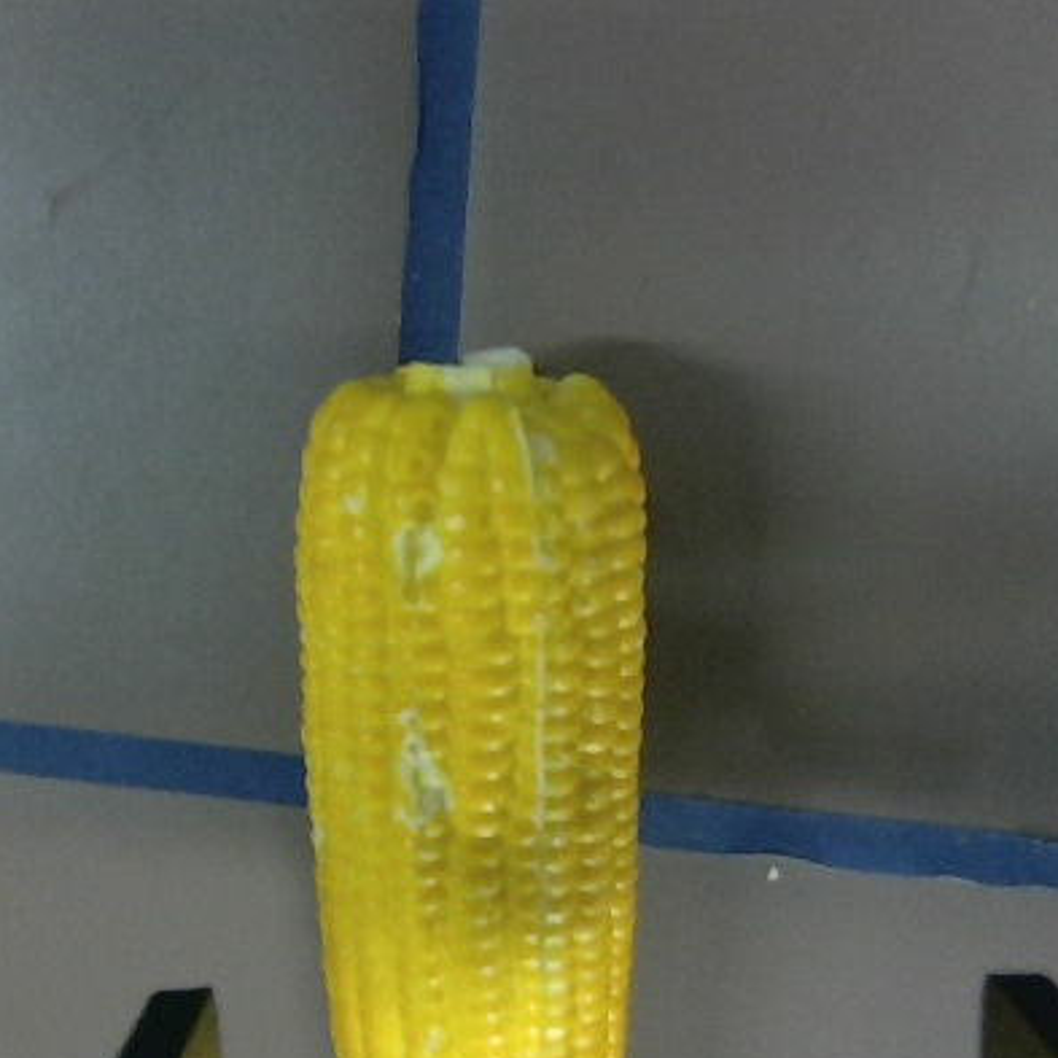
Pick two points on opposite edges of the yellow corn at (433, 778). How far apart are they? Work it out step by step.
Physical size ≈ 4.8 cm
Endpoints: (310, 778), (636, 778)
Size in the image = 636 − 310 = 326 px
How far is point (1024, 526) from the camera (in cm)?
20.4
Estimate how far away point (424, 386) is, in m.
0.175
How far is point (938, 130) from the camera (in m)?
0.192
